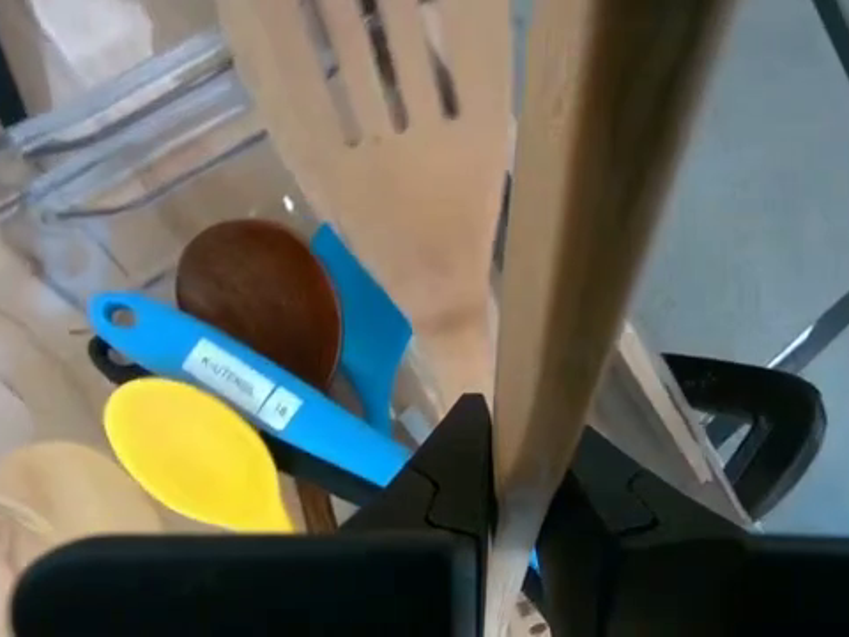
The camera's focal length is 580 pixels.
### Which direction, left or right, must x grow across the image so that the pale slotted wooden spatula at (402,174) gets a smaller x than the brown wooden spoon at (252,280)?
left

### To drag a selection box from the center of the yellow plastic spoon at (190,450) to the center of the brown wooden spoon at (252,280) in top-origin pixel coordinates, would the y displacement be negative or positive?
negative

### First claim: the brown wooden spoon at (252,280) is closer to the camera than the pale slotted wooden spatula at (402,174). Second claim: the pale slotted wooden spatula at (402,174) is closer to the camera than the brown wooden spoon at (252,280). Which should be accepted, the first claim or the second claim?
the second claim

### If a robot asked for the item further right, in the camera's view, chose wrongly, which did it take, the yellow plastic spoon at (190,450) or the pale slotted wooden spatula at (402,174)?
the yellow plastic spoon

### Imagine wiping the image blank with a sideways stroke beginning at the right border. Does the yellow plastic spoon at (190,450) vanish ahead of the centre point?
no

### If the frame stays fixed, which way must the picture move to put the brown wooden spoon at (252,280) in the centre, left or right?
right

